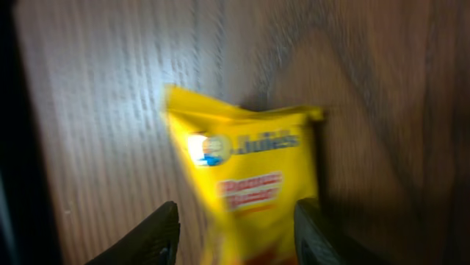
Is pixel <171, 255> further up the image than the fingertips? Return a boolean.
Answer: False
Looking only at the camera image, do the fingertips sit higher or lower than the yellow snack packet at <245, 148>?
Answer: Lower
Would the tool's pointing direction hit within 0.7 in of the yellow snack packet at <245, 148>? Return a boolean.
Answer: False
